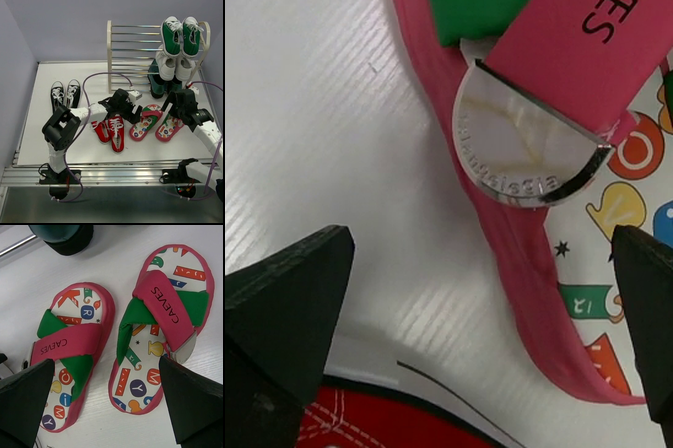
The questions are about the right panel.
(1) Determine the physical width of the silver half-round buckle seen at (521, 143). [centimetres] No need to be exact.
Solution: 3
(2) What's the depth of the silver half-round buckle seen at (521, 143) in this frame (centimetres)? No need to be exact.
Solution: 14
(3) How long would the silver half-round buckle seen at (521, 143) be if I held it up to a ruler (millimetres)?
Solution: 47
